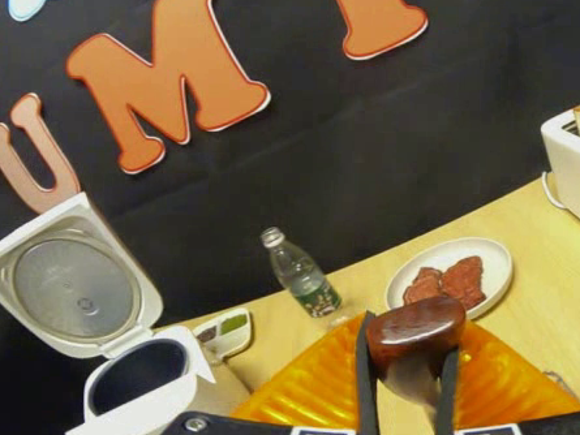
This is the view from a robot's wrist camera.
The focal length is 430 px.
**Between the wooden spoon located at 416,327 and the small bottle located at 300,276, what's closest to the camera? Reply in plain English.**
Of the two, the wooden spoon located at 416,327 and the small bottle located at 300,276, the one nearest the camera is the wooden spoon.

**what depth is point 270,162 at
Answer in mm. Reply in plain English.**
Seen from the camera, point 270,162 lies at a depth of 785 millimetres.

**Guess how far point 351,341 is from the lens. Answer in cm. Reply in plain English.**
Point 351,341 lies at roughly 13.1 centimetres from the camera.

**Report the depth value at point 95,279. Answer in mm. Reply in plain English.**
From the viewpoint of this photo, point 95,279 is 558 millimetres away.

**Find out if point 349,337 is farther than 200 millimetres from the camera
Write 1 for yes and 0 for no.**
0

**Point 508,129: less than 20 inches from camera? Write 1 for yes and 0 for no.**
0

